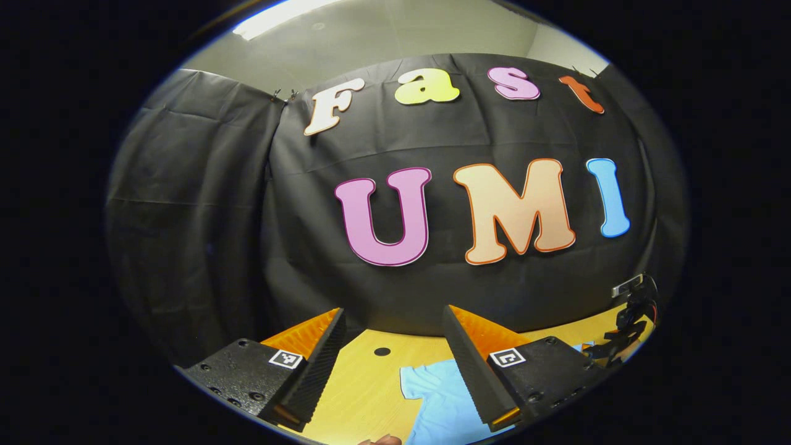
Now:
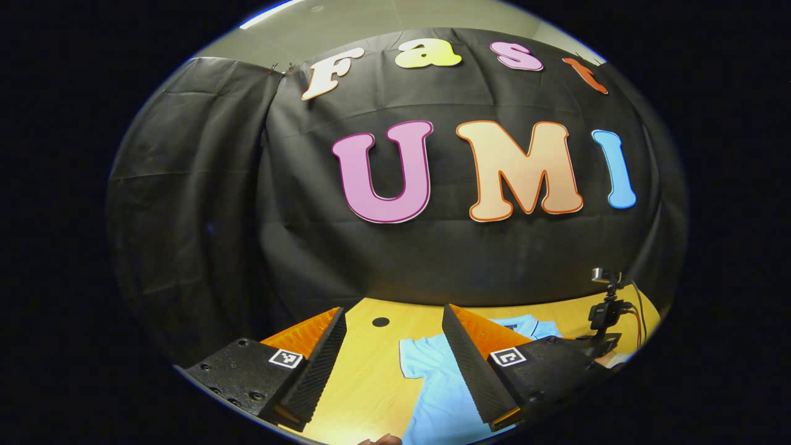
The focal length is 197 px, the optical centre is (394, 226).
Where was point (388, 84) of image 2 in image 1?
[388, 123]
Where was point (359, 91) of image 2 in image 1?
[360, 130]
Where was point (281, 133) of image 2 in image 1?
[285, 170]
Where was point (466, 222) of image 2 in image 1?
[463, 265]
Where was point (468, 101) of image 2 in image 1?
[465, 142]
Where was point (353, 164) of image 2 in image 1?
[355, 208]
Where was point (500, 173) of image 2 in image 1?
[495, 217]
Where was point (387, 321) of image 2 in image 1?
[388, 351]
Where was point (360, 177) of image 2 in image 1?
[362, 221]
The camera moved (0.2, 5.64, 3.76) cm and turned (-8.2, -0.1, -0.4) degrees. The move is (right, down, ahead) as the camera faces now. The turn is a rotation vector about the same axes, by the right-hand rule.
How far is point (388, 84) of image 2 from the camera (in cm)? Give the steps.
Match in image 1: (388, 123)
Lens distortion: too large to triangulate
Depth by eye ≈ 48.1 cm
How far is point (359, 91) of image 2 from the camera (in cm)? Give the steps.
Match in image 1: (360, 130)
Lens distortion: too large to triangulate
Depth by eye ≈ 51.1 cm
